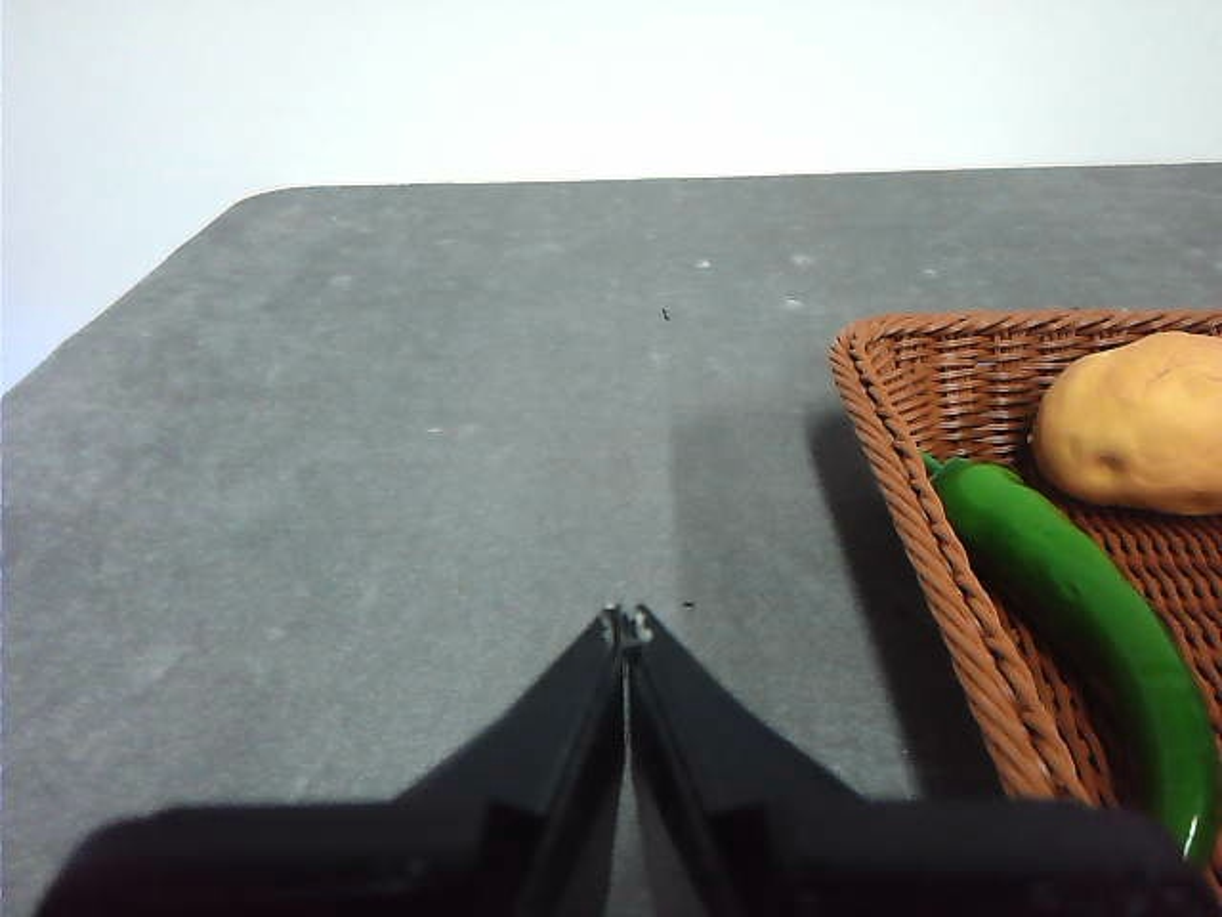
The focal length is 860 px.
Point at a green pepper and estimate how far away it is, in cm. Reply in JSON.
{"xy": [1081, 602], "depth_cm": 24.6}
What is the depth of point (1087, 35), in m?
0.70
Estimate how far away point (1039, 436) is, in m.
0.32
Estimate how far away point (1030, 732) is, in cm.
18.8
